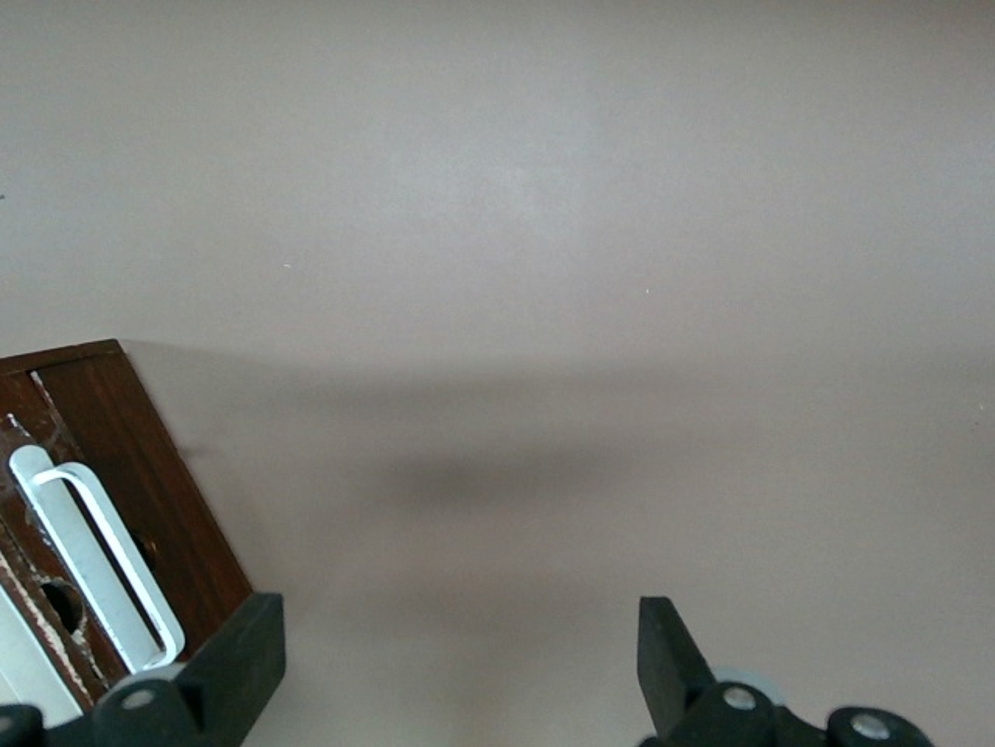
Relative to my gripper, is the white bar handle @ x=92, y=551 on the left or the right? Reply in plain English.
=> The white bar handle @ x=92, y=551 is positioned to the gripper's left.
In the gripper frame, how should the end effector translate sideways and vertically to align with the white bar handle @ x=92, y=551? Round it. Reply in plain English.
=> Aligning the claw with the white bar handle @ x=92, y=551 in the gripper's own frame takes 0.28 m left and 0.11 m down.
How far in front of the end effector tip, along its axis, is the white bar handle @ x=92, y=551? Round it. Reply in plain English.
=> To be level with the white bar handle @ x=92, y=551, the gripper must still advance 0.26 m.
